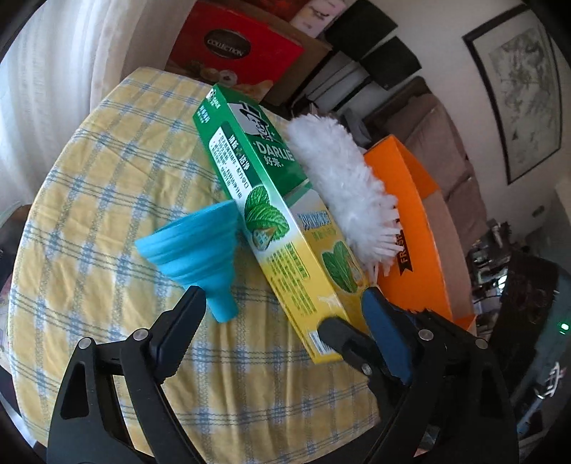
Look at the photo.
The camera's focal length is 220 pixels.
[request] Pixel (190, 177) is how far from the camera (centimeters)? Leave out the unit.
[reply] 16.3
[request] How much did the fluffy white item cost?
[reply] I can't tell its price from the photo.
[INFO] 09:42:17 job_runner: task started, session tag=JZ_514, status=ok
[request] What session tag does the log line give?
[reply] The session tag is JZ_514.
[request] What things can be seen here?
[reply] Green and yellow leaf-print box, blue funnel, fluffy white item, orange box, red box, checked tablecloth, framed picture, black gripper.
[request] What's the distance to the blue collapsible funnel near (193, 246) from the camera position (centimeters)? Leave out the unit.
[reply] 10.0
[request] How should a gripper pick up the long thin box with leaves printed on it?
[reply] Grip it lightly across its narrow sides so the thin card doesn't get crushed.
